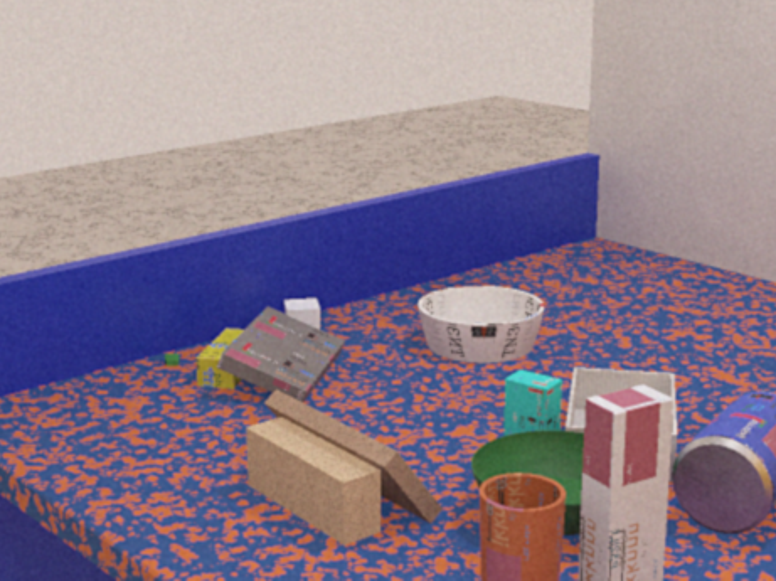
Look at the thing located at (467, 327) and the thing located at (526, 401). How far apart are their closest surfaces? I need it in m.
0.171 m.
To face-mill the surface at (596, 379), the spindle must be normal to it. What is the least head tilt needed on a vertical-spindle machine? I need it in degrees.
89 deg.
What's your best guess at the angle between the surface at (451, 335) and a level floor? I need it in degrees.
78 deg.
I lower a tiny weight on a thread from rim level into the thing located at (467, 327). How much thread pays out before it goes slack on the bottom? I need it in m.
0.038 m.
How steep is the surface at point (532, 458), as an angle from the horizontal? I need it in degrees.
53 deg.
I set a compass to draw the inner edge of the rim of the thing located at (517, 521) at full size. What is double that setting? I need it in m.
0.049 m.
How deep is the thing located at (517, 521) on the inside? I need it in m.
0.079 m.
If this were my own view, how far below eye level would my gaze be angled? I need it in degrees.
18 deg.
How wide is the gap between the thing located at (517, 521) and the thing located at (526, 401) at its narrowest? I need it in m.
0.214 m.
